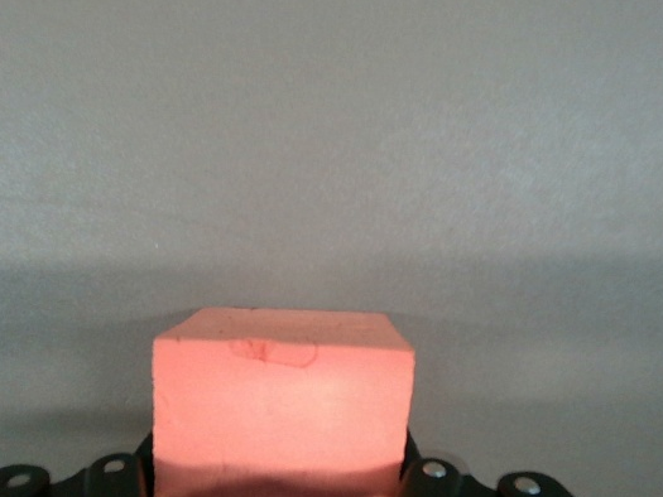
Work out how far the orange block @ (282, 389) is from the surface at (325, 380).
About 1.0 cm

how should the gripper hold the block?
squeeze it gently and evenly on its two opposite sides.

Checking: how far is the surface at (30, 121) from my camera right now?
About 15.7 cm

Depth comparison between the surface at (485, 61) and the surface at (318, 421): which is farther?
The surface at (485, 61)

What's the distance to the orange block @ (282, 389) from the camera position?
About 11.5 cm

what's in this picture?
a pinkish-orange block sits between the black fingers of a gripper, over a plain grey surface.

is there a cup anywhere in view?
no, there's no cup

